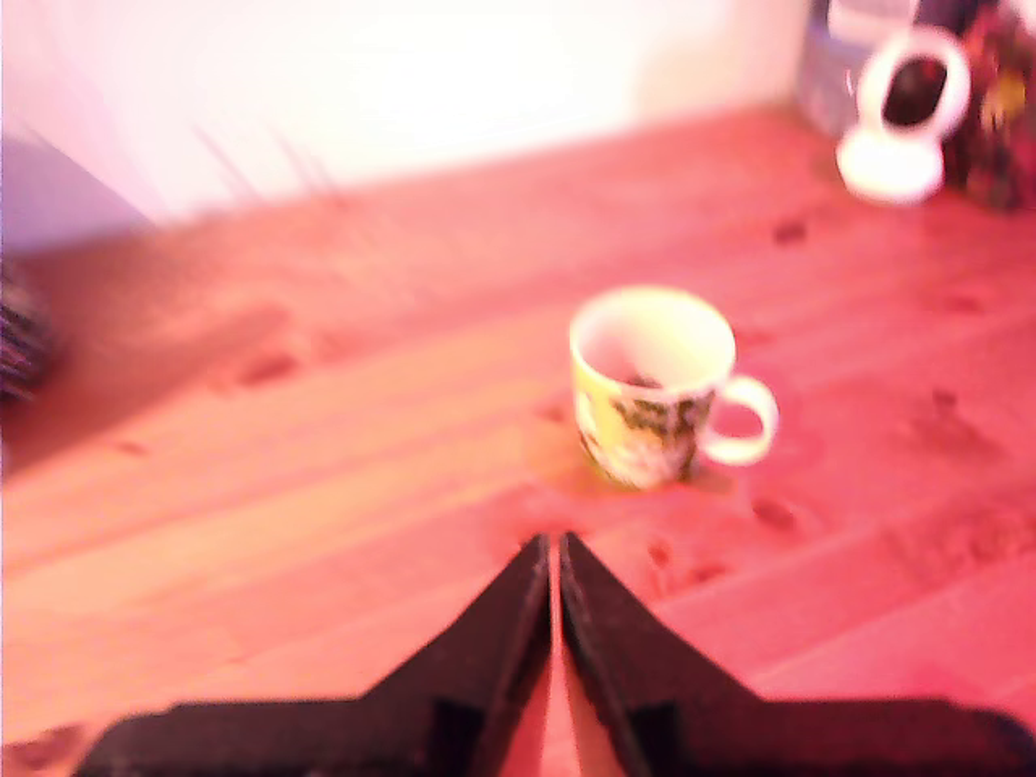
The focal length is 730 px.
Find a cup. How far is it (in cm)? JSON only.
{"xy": [653, 348], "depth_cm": 41.2}
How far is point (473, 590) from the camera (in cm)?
36.2
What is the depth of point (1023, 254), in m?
0.550
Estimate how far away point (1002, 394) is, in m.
0.447
